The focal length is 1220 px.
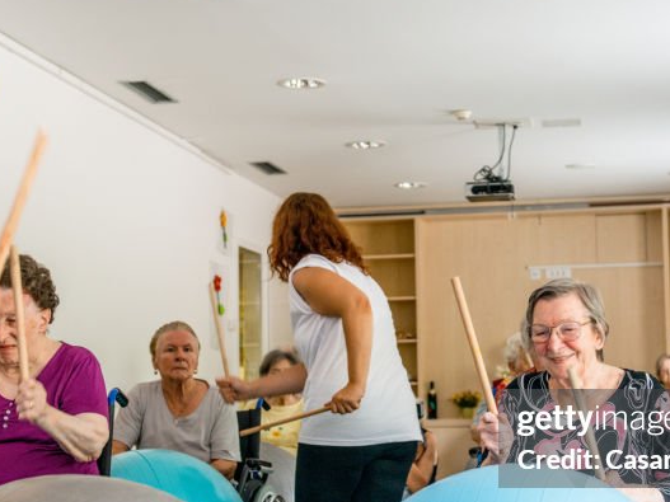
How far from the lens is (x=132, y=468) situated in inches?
148

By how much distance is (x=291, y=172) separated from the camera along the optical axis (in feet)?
29.4

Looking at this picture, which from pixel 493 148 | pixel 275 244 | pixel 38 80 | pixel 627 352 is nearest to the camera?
pixel 275 244

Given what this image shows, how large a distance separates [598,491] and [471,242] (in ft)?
28.0

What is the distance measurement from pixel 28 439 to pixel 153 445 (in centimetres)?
184

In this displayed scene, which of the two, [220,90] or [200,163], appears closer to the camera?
[220,90]

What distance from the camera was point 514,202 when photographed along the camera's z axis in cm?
1028

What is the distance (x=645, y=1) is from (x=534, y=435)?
2991 mm

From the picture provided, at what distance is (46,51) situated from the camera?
19.4 ft

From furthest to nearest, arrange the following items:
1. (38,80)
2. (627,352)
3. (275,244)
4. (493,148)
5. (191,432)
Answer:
(627,352) > (493,148) > (38,80) > (191,432) > (275,244)

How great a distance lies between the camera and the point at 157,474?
3734mm

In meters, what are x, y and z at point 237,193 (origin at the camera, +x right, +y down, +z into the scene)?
(-0.71, -0.42, 8.92)

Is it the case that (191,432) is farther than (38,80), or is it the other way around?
(38,80)

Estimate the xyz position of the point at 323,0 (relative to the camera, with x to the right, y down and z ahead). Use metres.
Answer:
(-0.05, -1.05, 5.16)

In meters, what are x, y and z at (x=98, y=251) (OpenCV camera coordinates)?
(-1.26, 0.00, 6.55)

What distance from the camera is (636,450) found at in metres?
2.69

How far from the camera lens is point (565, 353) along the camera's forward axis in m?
2.80

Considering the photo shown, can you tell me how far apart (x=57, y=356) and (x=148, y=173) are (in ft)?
14.1

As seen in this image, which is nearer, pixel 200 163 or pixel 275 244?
pixel 275 244

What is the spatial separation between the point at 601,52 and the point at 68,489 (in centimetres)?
454

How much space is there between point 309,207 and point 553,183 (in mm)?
6420

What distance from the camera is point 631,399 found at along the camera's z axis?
2721mm

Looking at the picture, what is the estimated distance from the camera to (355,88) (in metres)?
6.56
